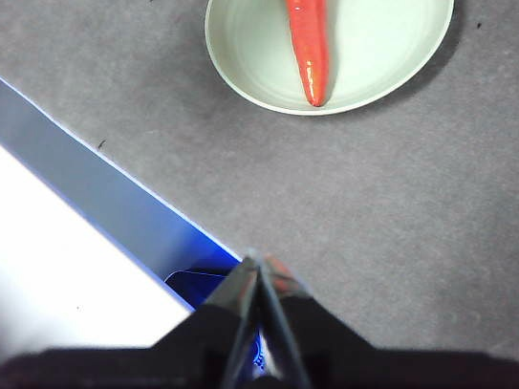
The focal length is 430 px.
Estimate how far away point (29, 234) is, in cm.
36.9
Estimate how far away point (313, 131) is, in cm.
34.2
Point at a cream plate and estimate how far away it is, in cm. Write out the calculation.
Position in the image: (389, 0)
Edge pixels: (205, 33), (444, 33)
Size in pixels = 444 − 205 = 239 px
True size ≈ 18.9 cm
Depth = focal length × true size / size in pixels = 430 × 18.9 / 239 = 34.0 cm
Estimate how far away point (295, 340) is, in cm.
8.2
